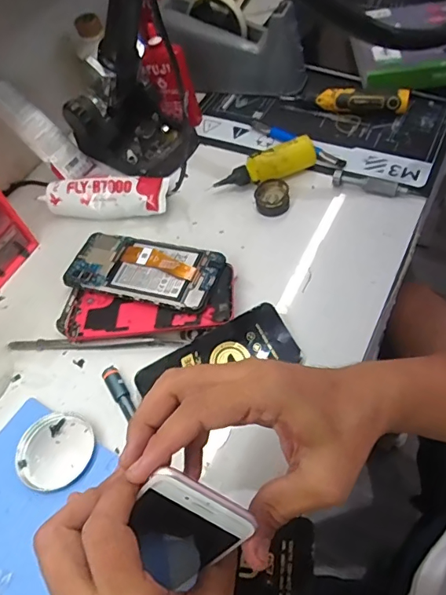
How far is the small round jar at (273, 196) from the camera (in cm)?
53.3
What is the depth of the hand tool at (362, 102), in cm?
59.5
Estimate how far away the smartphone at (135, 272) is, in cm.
47.8
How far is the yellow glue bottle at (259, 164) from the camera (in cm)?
54.3
